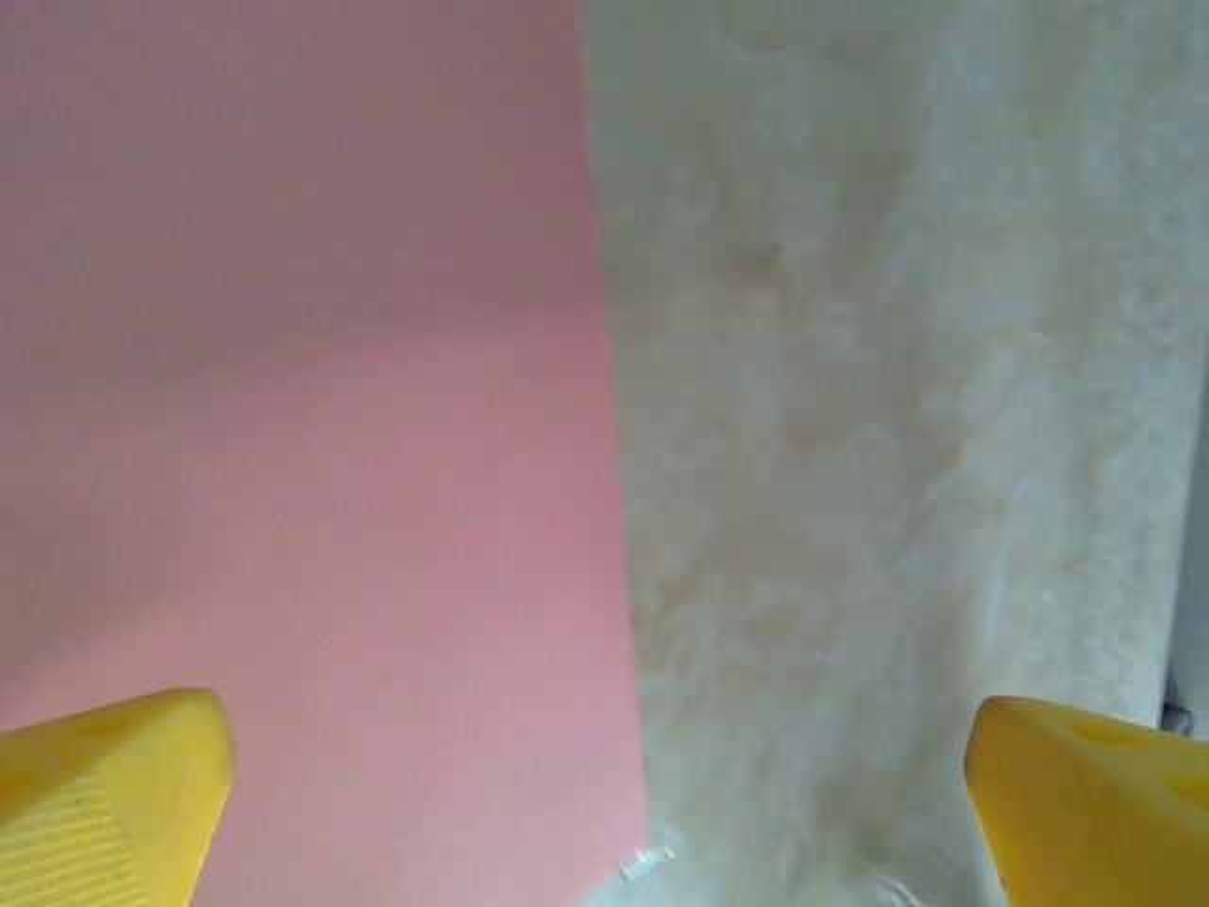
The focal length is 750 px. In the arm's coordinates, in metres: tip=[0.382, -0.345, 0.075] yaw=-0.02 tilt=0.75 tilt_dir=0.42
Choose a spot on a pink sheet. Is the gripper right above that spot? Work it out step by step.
Pink sheet: at (308, 482)
Going straight down, the gripper lands at: (405, 610)
Error right in the picture ≈ -0.016 m
Error up in the picture ≈ 0.025 m
Picture right, in the arm's axes = (cos(yaw), sin(yaw)) = (cos(-0.02), sin(-0.02)) = (1.000, -0.020)
Picture up, in the arm's axes = (-sin(yaw), cos(yaw)) = (0.020, 1.000)
Move = error right × picture right + error up × picture up = -0.016 × (1.000, -0.020) + 0.025 × (0.020, 1.000) = (-0.015, 0.025) m
New position = tip + move = (0.382, -0.345) + (-0.015, 0.025) = (0.367, -0.320) m
Distance to move = √((-0.015)² + 0.025²) = 0.029 m
Lined up (within 0.02 m)? 0.029 ≥ 0.02, so no
